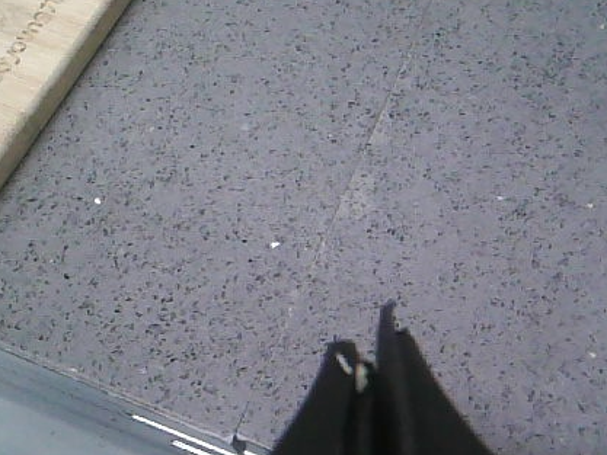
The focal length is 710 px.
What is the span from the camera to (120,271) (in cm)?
33.8

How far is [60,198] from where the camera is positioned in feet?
1.169

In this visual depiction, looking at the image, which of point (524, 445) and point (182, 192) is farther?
point (182, 192)

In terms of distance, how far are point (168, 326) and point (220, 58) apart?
14.7 centimetres

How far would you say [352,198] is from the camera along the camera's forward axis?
13.61 inches

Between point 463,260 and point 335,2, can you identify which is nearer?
point 463,260

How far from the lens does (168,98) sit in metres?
0.376

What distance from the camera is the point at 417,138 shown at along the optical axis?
35.9 cm

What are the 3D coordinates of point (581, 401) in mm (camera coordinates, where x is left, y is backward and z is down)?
(-118, -301, 74)

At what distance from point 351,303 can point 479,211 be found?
7.8 cm

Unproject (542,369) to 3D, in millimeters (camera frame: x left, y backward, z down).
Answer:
(-104, -308, 62)

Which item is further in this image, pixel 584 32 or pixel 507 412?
pixel 584 32

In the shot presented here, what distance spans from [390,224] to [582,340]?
0.101m

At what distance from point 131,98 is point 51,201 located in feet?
0.218

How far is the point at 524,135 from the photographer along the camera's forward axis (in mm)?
357

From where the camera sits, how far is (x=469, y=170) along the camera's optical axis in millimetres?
350

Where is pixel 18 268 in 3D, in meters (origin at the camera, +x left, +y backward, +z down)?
(0.130, -0.343, 0.018)

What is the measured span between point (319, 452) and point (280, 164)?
281 mm

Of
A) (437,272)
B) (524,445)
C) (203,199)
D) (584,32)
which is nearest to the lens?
(524,445)

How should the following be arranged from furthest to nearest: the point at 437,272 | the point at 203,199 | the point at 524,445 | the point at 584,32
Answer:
1. the point at 584,32
2. the point at 203,199
3. the point at 437,272
4. the point at 524,445

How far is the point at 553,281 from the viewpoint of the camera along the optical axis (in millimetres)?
324

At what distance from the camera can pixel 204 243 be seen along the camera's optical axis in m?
0.340

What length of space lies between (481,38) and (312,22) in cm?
9.3
